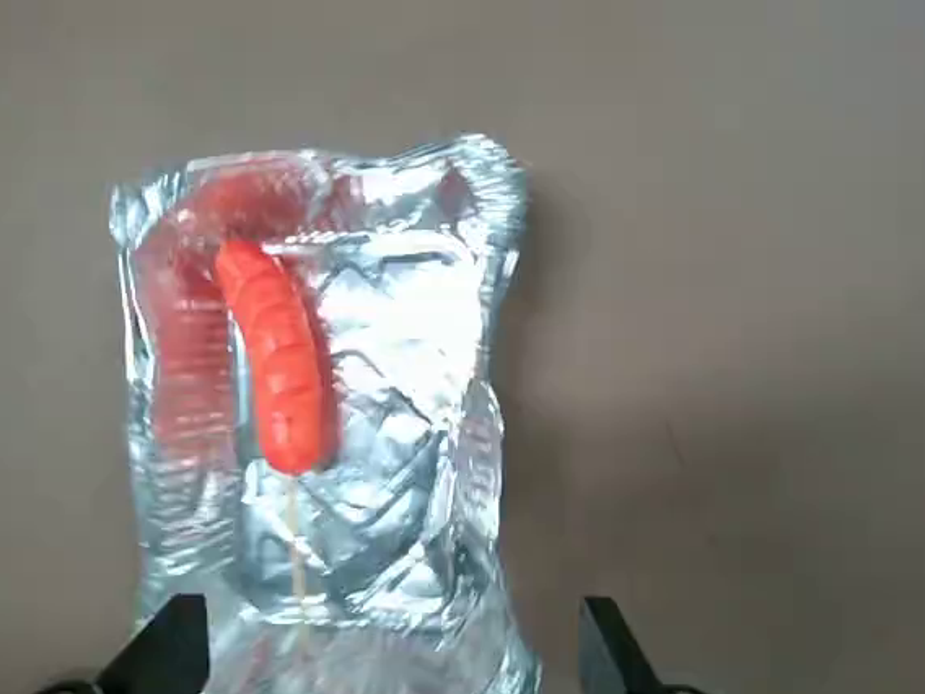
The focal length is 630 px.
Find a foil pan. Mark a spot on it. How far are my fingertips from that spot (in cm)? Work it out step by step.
Where the fingertips would meet: at (397, 605), depth ≈ 15.6 cm
Foil pan: at (398, 487), depth ≈ 26.6 cm
Forward = object depth - fingertip depth = 26.6 - 15.6 = 11.0 cm
Right of the fingertips ≈ -0.6 cm
Down from the fingertips ≈ -1.4 cm
Straight-line distance = √(forward² + right² + down²) = √(11.0² + (-0.6)² + (-1.4)²) = 11.1 cm
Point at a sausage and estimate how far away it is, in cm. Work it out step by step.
Pixel: (284, 360)
Opposite edges: (254, 244), (311, 468)
Size in the image = √((311 - 254)² + (468 - 244)²) = 231 px
Actual size ≈ 9.7 cm
Depth = focal length × actual size / size in the image = 630 × 9.7 / 231 = 26.5 cm
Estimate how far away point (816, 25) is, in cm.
25.5
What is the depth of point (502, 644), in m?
0.24
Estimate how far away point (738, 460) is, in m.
0.27
